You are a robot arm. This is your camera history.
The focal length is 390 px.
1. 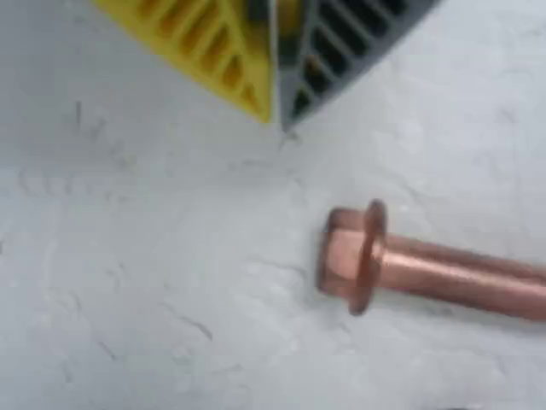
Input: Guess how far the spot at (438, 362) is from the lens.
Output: approx. 15.0 centimeters
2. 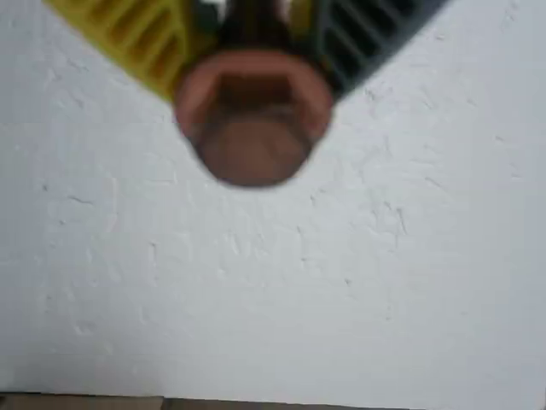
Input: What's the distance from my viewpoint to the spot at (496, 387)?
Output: approx. 28.4 centimeters
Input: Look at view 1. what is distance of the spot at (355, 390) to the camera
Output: approx. 14.7 centimeters
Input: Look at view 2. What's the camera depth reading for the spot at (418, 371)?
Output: approx. 29.5 centimeters
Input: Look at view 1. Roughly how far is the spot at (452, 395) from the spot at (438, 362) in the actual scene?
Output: approx. 1.2 centimeters
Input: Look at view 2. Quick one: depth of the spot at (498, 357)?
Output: approx. 28.7 centimeters
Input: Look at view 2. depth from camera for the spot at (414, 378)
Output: approx. 29.5 centimeters
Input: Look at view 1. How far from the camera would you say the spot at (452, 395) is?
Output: approx. 14.7 centimeters
